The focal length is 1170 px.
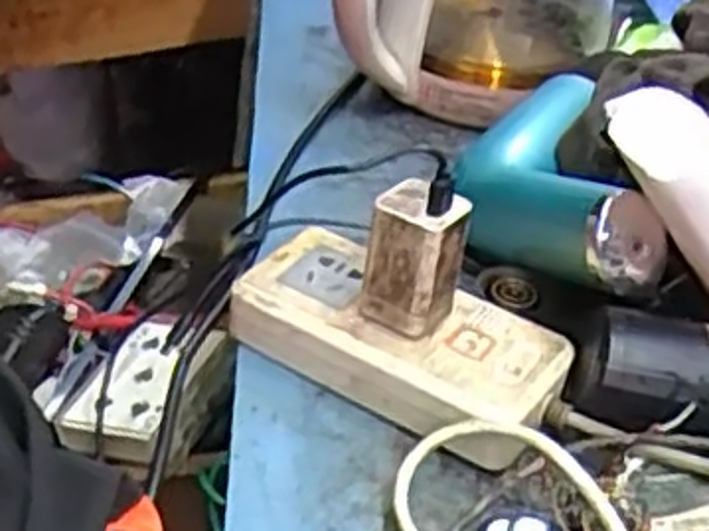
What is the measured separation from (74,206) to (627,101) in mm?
501

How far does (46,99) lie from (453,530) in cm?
158.6

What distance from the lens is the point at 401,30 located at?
0.710 meters

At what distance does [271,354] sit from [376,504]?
0.095 metres

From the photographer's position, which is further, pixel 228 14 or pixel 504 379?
pixel 228 14

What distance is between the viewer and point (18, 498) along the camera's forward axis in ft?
1.053

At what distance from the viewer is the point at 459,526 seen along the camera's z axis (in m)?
0.467

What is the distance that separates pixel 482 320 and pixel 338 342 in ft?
0.222

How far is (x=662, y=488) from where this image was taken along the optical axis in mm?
476

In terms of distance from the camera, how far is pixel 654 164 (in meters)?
0.461

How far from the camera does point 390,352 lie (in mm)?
507

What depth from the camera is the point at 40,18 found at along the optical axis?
1263 mm

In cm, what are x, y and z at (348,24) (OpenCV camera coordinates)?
(-0.4, -14.8, 71.5)

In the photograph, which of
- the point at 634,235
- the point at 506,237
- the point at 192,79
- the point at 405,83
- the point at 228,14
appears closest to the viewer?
the point at 634,235

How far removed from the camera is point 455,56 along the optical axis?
0.725 metres

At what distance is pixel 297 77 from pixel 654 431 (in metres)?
0.404

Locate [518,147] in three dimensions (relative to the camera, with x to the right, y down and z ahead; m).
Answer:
(0.089, -0.064, 0.635)

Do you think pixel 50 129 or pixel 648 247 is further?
pixel 50 129

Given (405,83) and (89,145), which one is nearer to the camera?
(405,83)

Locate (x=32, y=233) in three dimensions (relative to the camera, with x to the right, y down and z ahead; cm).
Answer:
(-22.9, -2.2, 83.2)

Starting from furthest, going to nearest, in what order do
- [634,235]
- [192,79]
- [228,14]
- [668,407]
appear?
[192,79], [228,14], [634,235], [668,407]

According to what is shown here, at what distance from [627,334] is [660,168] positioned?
0.081 metres

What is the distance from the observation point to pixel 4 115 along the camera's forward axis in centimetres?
192.2
